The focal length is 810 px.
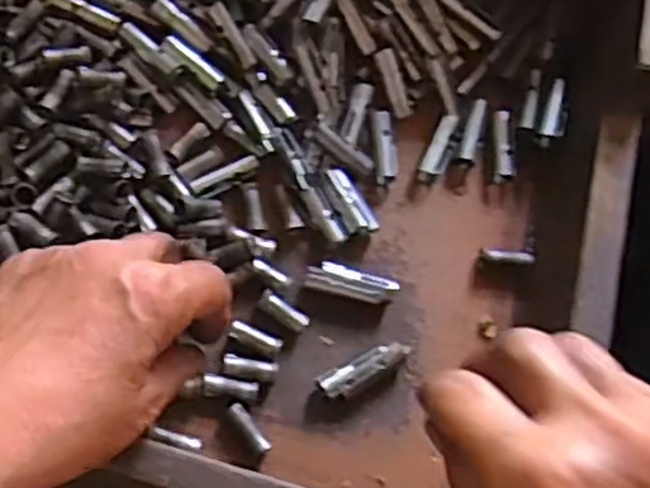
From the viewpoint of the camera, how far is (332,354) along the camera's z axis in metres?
0.396

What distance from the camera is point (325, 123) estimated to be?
1.382ft

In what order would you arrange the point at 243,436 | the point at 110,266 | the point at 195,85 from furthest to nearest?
the point at 195,85
the point at 243,436
the point at 110,266

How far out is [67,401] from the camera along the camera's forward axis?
252 mm

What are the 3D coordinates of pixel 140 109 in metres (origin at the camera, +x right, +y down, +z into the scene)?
(-0.093, -0.068, 0.400)

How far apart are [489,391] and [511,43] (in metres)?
0.251

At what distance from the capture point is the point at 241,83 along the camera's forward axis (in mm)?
422

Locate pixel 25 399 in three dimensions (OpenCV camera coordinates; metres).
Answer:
(-0.095, 0.050, 0.248)

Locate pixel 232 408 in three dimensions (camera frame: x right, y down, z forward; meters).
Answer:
(-0.043, 0.076, 0.372)

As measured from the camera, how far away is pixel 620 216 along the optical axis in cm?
38.9

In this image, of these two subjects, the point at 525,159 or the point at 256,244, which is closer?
the point at 256,244

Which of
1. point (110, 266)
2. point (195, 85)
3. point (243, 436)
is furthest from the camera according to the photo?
point (195, 85)

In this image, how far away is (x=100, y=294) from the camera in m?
0.272

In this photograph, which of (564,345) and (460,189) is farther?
(460,189)

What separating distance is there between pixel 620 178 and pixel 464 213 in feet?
0.244

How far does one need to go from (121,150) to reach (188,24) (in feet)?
0.246

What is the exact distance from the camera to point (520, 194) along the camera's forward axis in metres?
0.447

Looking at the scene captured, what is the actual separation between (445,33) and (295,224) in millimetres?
139

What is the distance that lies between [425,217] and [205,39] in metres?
0.145

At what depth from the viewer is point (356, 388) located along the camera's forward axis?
1.266ft

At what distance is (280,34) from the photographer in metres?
0.425

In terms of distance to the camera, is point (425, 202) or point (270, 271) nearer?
point (270, 271)

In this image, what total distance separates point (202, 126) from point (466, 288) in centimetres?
15.7
